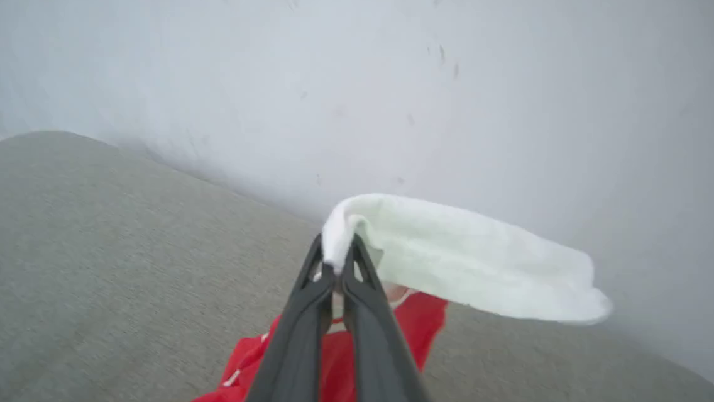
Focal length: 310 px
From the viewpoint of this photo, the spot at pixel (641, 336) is 418 millimeters away.
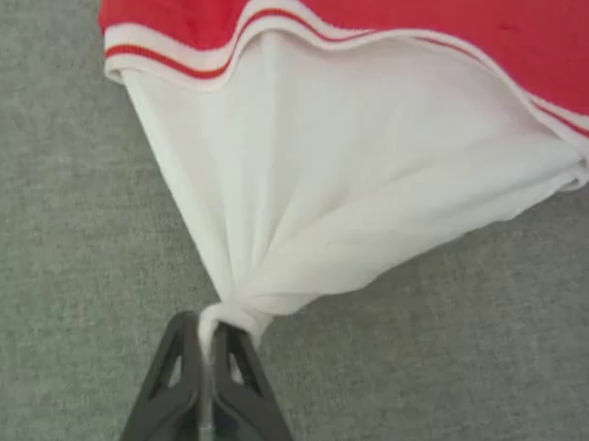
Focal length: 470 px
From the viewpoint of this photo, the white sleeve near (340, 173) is 133 millimeters away.
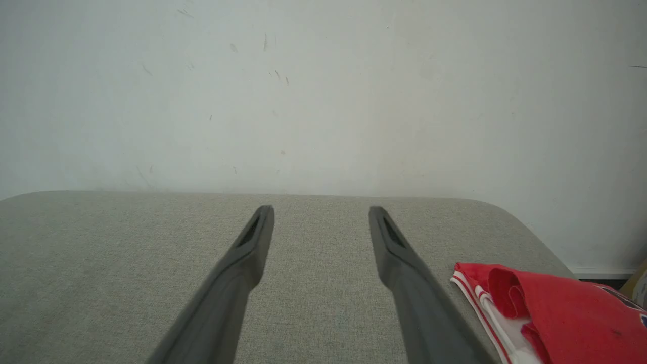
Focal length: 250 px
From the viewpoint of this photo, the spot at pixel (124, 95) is 551 millimeters away.
